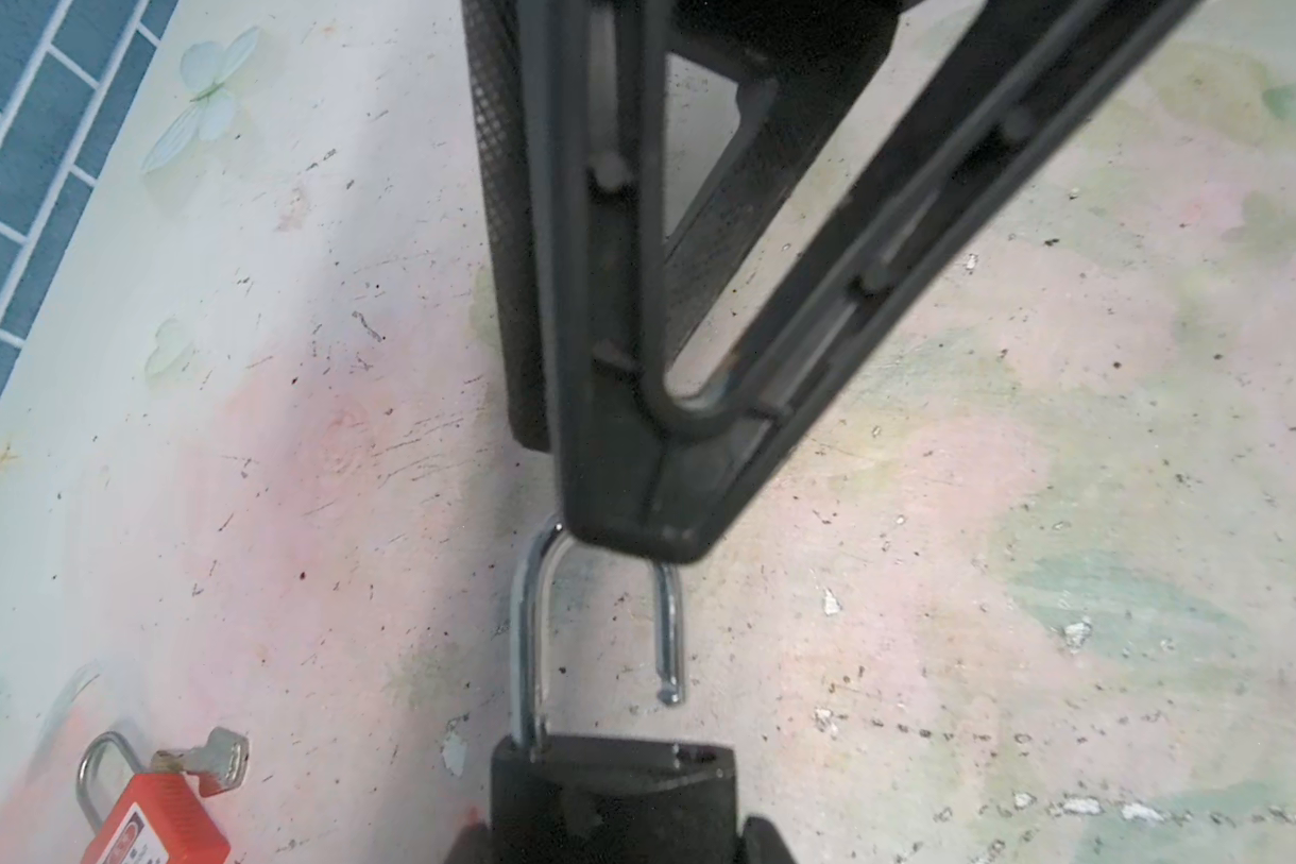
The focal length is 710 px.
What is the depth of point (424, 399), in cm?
31.0
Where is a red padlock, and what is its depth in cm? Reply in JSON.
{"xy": [154, 861], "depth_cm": 26.2}
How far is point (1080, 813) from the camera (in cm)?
17.7
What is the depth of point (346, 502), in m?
0.309
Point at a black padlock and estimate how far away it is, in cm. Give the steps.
Pixel: (614, 816)
Endpoints: (492, 768), (734, 765)
Apparent span = sqrt((734 - 492)**2 + (768 - 765)**2) = 242 px
Actual span ~ 3.1 cm
Distance from the camera = focal length * actual span / apparent span = 710 * 3.1 / 242 = 9.1 cm
